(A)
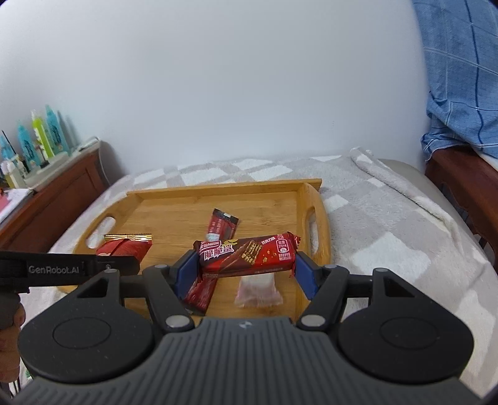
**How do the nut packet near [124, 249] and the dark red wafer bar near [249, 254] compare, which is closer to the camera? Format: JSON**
{"estimate": "dark red wafer bar"}

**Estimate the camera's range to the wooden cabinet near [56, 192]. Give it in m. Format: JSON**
{"estimate_m": 0.457}

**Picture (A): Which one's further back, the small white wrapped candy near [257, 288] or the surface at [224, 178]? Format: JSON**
{"estimate": "surface at [224, 178]"}

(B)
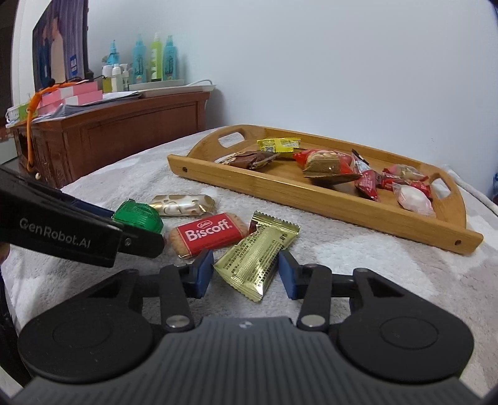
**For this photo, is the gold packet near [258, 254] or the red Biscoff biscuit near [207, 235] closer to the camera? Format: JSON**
{"estimate": "gold packet"}

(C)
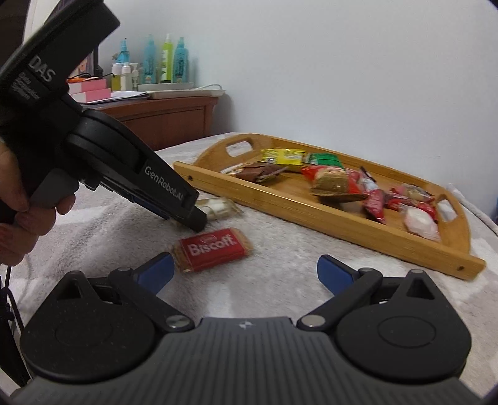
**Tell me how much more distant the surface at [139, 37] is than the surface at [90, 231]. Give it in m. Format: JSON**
{"estimate_m": 0.636}

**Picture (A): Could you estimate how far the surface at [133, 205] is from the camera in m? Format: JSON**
{"estimate_m": 0.412}

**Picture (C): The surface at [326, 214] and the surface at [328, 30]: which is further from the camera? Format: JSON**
{"estimate": "surface at [328, 30]"}

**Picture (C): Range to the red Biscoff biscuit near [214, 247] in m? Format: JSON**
{"estimate_m": 0.181}

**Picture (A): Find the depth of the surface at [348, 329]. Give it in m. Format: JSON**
{"estimate_m": 0.050}

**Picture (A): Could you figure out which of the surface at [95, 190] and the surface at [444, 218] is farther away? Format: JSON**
{"estimate": "surface at [95, 190]"}

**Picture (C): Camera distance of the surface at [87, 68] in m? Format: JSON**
{"estimate_m": 0.558}

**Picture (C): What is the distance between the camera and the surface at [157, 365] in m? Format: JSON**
{"estimate_m": 0.038}

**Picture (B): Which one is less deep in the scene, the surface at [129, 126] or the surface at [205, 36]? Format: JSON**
{"estimate": "surface at [129, 126]"}

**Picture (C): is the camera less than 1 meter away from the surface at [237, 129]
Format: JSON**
{"estimate": true}

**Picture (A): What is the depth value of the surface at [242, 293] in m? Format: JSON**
{"estimate_m": 0.213}

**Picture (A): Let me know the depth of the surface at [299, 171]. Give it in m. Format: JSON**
{"estimate_m": 0.472}

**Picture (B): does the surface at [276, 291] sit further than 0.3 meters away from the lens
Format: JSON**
{"estimate": false}

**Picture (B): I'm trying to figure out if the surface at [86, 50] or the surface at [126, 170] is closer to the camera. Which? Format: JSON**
{"estimate": "surface at [126, 170]"}

